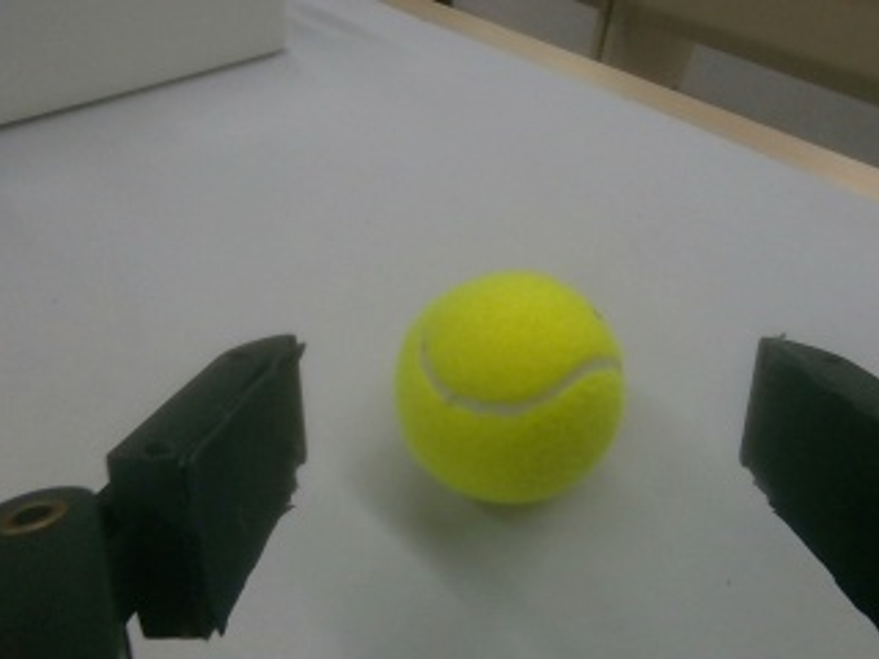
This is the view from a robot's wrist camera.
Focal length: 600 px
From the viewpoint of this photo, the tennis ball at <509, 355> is 15 cm away.
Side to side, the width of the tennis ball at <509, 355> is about 6 cm.
